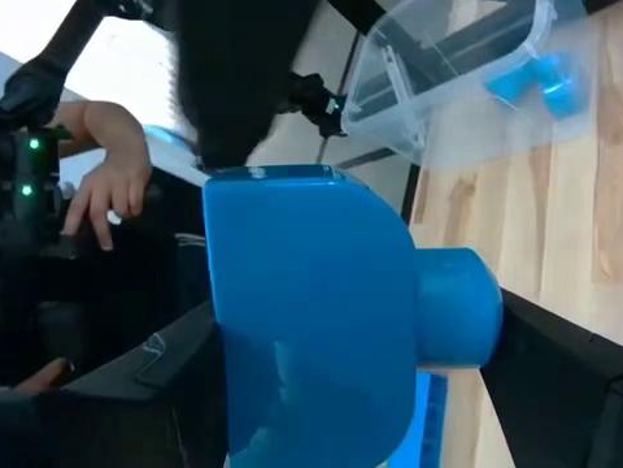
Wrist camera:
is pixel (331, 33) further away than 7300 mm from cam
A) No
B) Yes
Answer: A
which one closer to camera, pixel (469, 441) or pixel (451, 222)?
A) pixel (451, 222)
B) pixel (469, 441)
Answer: B
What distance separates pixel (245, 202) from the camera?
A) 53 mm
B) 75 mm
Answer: B
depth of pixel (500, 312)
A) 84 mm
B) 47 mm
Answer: A
